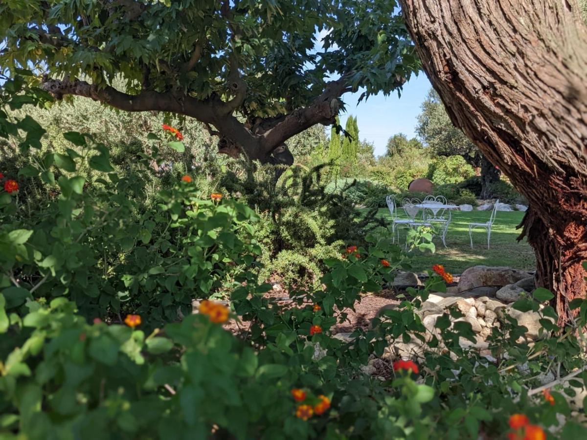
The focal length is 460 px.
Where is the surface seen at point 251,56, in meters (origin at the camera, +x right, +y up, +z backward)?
(-0.52, 2.01, -5.63)

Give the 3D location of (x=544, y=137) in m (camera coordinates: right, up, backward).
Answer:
(1.07, 0.35, -1.94)

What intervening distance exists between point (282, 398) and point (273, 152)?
6357 mm

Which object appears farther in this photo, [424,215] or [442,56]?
[424,215]

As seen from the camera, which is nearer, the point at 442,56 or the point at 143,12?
the point at 442,56

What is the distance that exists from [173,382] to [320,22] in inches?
192

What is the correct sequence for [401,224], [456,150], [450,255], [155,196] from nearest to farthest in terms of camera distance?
[155,196] < [450,255] < [401,224] < [456,150]

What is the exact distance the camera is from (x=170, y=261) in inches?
71.9

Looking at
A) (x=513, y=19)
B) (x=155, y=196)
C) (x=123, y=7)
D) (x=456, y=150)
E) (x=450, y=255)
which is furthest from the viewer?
(x=456, y=150)

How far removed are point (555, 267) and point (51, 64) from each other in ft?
16.6

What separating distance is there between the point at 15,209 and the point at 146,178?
59cm

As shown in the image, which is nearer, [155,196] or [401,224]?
[155,196]

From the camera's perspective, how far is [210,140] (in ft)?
32.9

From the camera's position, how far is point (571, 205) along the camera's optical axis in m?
2.26

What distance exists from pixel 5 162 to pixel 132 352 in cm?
447

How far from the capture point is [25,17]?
414cm

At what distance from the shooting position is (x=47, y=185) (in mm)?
4180

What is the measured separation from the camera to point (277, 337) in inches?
59.9

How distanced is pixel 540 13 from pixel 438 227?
6844 mm

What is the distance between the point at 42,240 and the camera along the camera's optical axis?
1.35 meters

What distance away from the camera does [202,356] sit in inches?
29.4

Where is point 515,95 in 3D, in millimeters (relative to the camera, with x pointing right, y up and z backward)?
(925, 518, -1899)

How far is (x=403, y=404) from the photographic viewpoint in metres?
0.99
